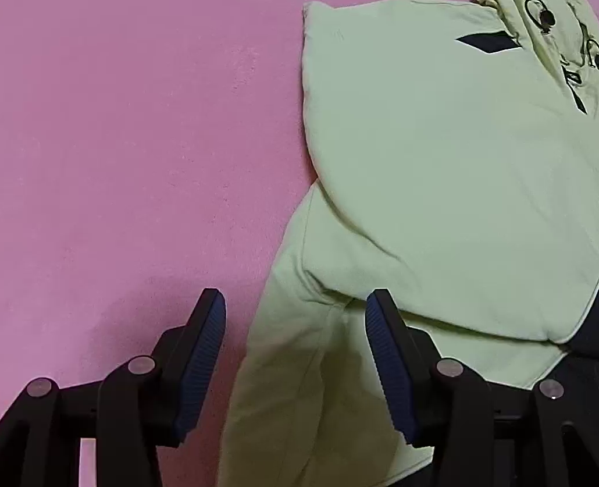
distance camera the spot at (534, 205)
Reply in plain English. In this image, the depth of the spot at (534, 205) is roughly 20.0 cm.
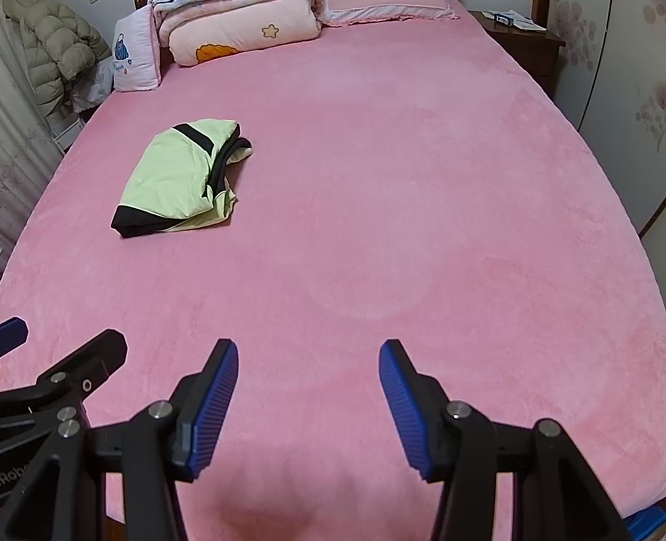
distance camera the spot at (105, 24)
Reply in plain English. In this image, the depth of the spot at (105, 24) is roughly 119.5 cm.
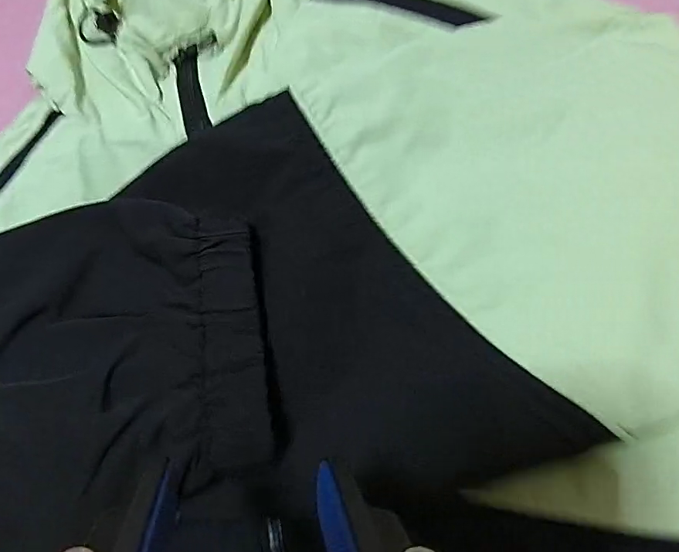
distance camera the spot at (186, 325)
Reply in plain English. In this image, the depth of the spot at (186, 325) is roughly 18.9 cm.
